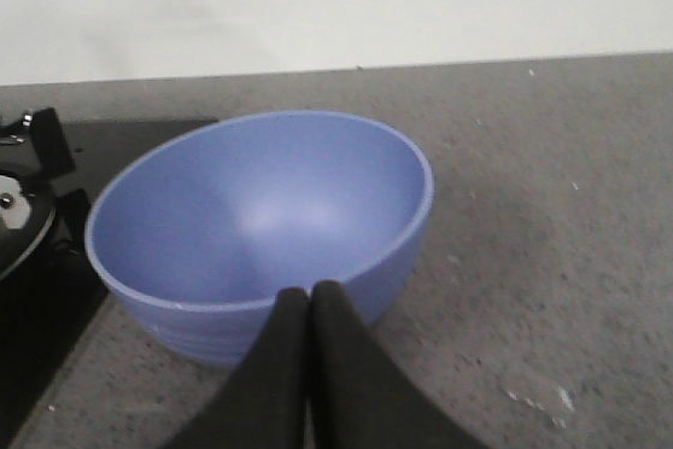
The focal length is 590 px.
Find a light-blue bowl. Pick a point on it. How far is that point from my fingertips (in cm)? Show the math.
Where the fingertips would meet: at (315, 327), depth: about 11.7 cm
Light-blue bowl: at (252, 206), depth: about 33.3 cm
Forward = object depth - fingertip depth = 33.3 - 11.7 = 21.6 cm
Right of the fingertips: about -3.4 cm
Down from the fingertips: about -0.9 cm
Total distance = sqrt(forward^2 + right^2 + down^2) = sqrt(21.6^2 + (-3.4)^2 + (-0.9)^2) = 21.9 cm
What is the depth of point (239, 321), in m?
0.20
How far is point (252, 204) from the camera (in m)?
0.33
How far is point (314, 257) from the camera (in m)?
0.31
